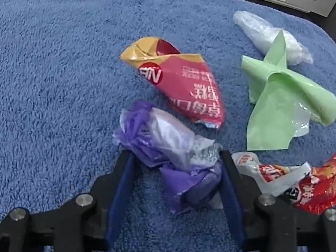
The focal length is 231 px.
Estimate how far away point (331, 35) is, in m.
1.680
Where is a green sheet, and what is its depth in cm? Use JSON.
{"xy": [281, 105], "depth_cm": 15.2}
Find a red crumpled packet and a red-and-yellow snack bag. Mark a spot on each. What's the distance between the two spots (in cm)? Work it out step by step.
Red crumpled packet: at (307, 181), depth ≈ 11.7 cm
Red-and-yellow snack bag: at (179, 83), depth ≈ 13.6 cm
Offset across the image ≈ 9.8 cm
Depth offset = 13.6 - 11.7 = 1.9 cm
Distance = √(offset across the image² + depth offset²) = √(9.8² + 1.9²) = 10.0 cm
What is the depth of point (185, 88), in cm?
13.6
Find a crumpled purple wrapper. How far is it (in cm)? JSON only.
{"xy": [172, 158], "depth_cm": 11.2}
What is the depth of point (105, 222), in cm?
6.8
